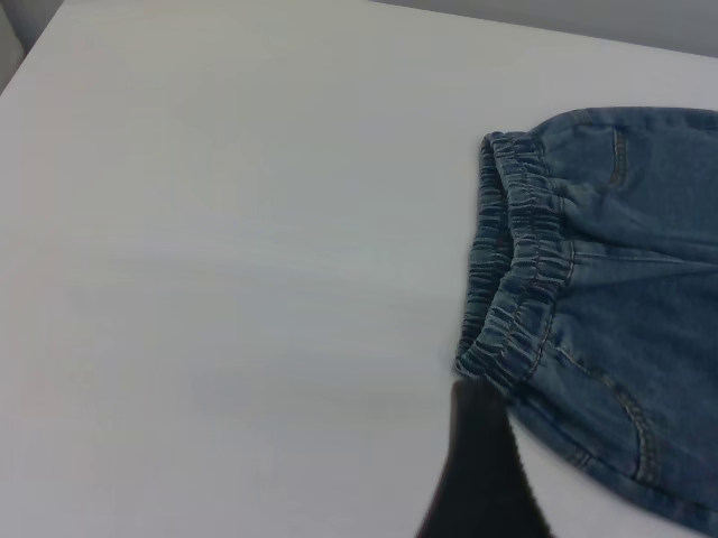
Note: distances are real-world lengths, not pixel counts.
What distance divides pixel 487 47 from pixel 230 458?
46.8 centimetres

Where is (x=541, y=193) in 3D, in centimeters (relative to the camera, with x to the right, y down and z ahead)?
(14.2, -6.8, 56.0)

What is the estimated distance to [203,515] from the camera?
0.424 meters

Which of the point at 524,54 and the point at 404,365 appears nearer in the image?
the point at 404,365

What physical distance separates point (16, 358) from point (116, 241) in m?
0.110

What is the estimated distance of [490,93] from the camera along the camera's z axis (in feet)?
2.134

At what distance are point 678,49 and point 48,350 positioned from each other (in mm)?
703

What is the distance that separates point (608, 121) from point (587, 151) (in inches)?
1.83

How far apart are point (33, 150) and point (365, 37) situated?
0.321m

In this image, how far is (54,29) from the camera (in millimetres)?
640

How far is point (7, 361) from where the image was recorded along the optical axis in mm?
461

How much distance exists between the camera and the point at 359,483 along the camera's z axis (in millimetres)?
450

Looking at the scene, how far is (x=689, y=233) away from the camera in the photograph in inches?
21.43

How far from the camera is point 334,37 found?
2.208 feet

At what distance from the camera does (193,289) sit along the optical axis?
507 mm

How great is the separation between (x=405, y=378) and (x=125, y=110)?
0.336m

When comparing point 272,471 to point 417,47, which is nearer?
point 272,471

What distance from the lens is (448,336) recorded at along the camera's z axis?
51.0 centimetres

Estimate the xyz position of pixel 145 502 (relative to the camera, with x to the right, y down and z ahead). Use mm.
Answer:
(-135, 139, 424)

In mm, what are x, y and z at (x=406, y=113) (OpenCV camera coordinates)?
(36, -149, 626)
